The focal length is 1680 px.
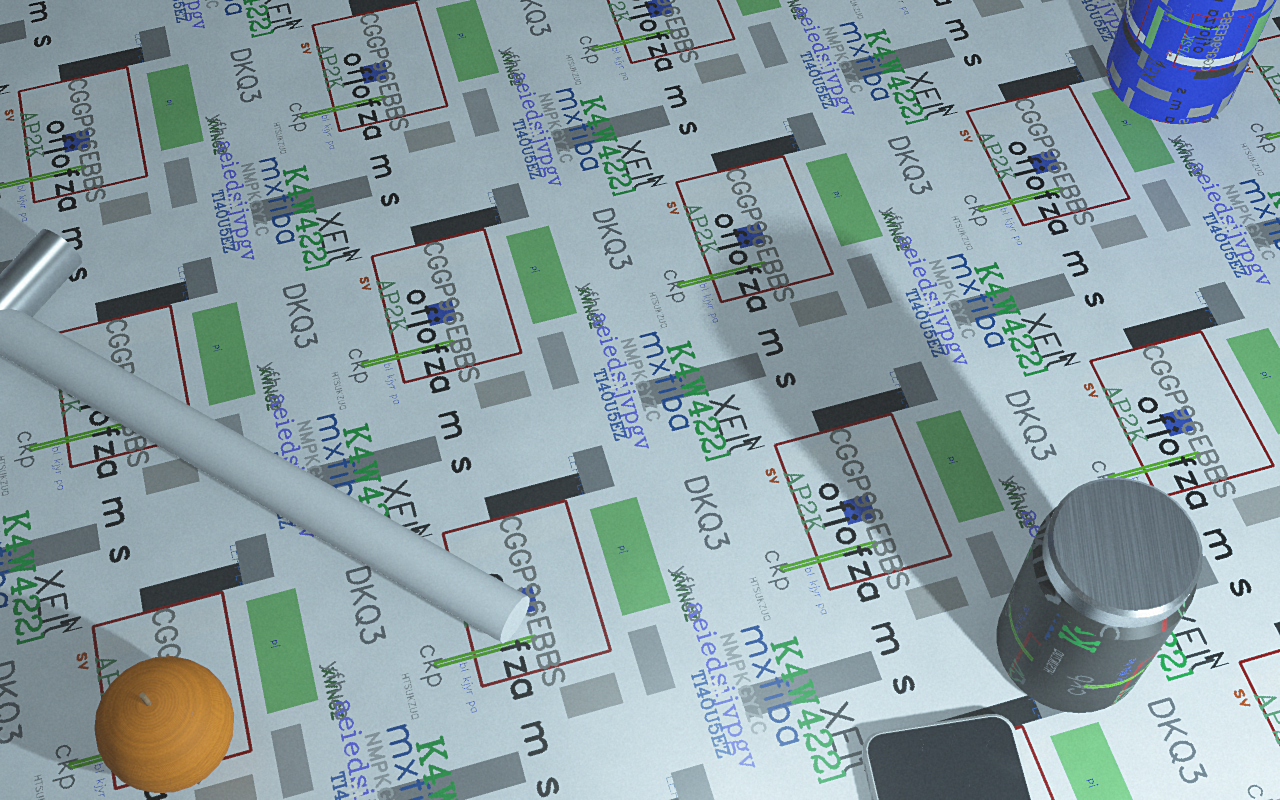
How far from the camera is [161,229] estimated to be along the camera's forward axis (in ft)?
3.006

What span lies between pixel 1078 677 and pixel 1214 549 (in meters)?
0.129

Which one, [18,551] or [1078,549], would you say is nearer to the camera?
[1078,549]

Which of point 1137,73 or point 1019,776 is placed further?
point 1137,73

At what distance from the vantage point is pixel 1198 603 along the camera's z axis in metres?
0.800

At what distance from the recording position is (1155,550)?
688mm

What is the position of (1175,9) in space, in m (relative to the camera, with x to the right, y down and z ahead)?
(0.276, -0.201, 0.867)

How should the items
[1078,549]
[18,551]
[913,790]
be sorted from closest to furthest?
[1078,549] < [913,790] < [18,551]

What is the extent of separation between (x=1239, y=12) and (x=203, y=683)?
1.983 feet

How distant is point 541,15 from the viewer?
38.92 inches

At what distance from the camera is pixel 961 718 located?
2.516 feet

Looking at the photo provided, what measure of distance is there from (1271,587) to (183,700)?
507 millimetres

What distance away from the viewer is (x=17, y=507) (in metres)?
0.834

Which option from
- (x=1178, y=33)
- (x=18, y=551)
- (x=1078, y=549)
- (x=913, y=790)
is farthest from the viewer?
(x=1178, y=33)

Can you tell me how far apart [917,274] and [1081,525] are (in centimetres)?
23.6

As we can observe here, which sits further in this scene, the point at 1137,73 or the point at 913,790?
the point at 1137,73

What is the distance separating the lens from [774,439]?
84.7cm

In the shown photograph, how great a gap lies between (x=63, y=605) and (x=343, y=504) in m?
0.144

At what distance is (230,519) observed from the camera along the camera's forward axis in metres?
0.829

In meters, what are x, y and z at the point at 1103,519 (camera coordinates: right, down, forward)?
(0.191, 0.049, 0.695)

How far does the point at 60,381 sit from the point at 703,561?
33.6 cm

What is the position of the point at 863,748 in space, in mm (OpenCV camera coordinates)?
(101, 158, 760)

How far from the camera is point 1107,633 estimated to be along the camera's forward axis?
2.263 feet
